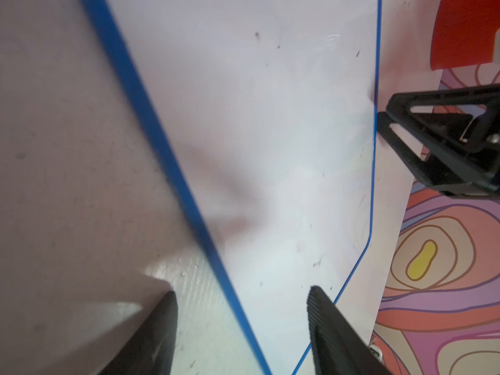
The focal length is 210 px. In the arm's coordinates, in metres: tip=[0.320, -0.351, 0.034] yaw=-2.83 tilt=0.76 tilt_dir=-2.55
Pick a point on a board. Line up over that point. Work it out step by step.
Board: pixel (275, 146)
Spot straight below the gripper: (208, 279)
Error right in the picture: about 0.045 m
Error up in the picture: about 0.062 m
Picture right, in the arm's axes = (cos(yaw), sin(yaw)) = (cos(-2.83), sin(-2.83)) = (-0.952, -0.307)
Picture up, in the arm's axes = (-sin(yaw), cos(yaw)) = (0.307, -0.952)
Move = error right * picture right + error up * picture up = 0.045 * (-0.952, -0.307) + 0.062 * (0.307, -0.952) = (-0.024, -0.073) m
Goal = tip + move = (0.320, -0.351) + (-0.024, -0.073) = (0.296, -0.424) m
Length of the move = sqrt((-0.024)^2 + (-0.073)^2) = 0.077 m
Already lined up (within 0.02 m)? 0.077 >= 0.02, so no
